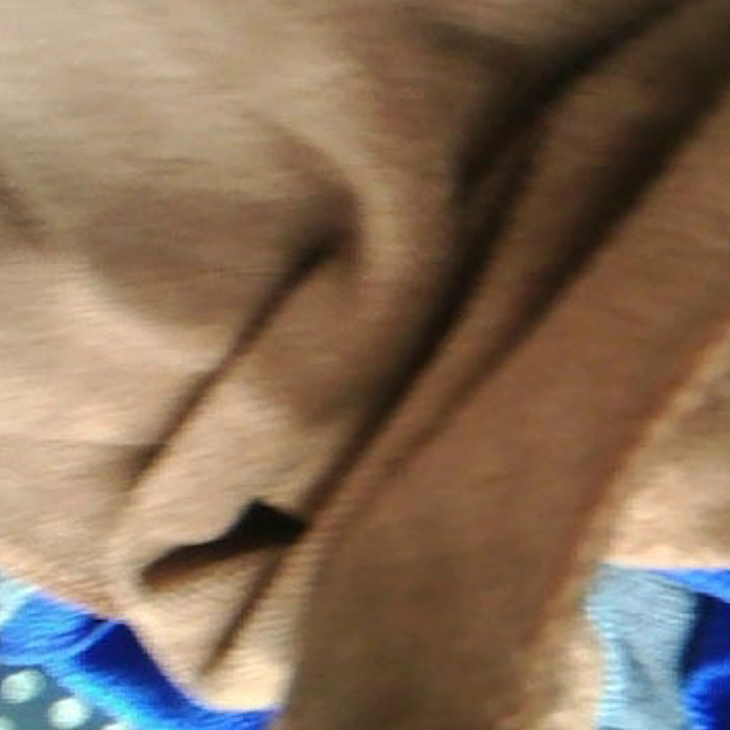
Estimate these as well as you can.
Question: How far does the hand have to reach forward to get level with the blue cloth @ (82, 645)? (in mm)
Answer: I'd say 63 millimeters.

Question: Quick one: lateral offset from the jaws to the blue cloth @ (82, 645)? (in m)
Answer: Roughly 0.058 meters left for the blue cloth @ (82, 645).

